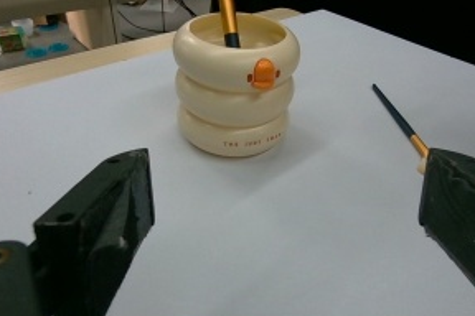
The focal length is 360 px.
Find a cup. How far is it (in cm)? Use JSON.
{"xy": [236, 88], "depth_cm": 26.5}
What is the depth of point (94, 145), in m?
0.31
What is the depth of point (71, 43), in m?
2.05
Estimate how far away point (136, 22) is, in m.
2.28
